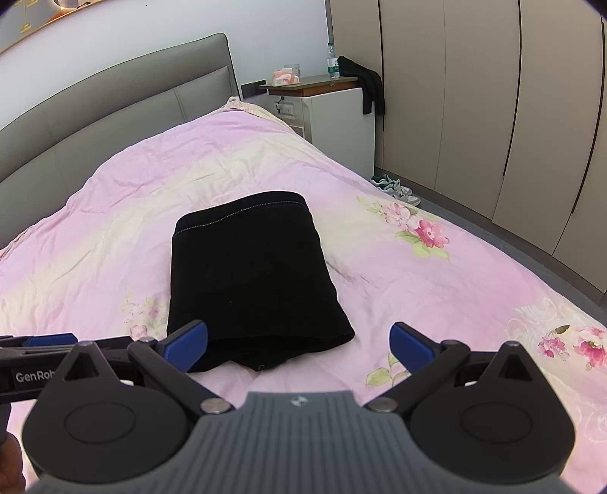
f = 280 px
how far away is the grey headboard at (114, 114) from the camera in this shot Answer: I'd say 0.980 metres.
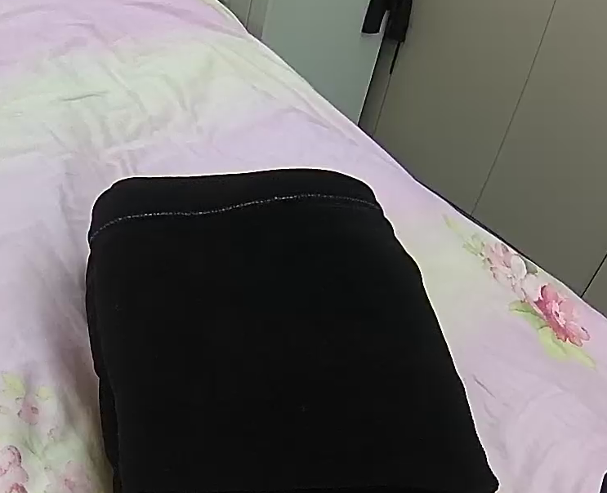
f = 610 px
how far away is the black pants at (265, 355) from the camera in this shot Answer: I'd say 0.380 metres.
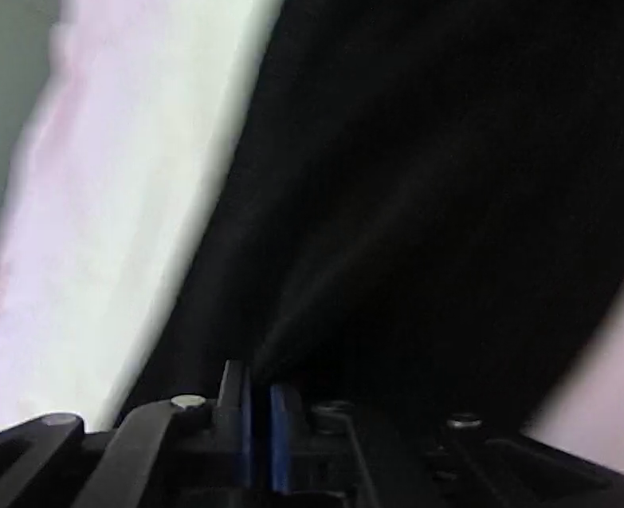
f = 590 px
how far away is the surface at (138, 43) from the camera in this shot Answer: I'd say 0.498 metres.
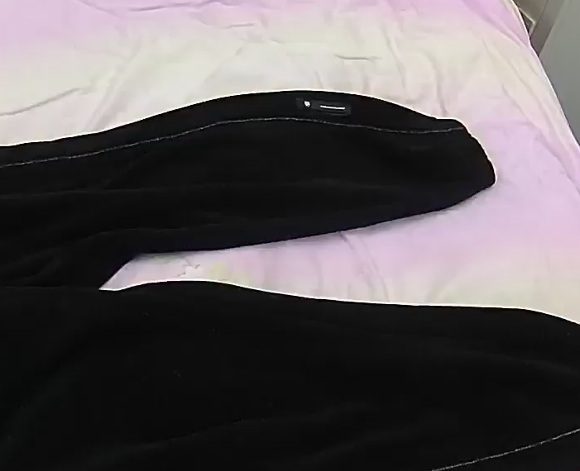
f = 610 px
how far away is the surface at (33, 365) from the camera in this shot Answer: I'd say 0.448 metres.
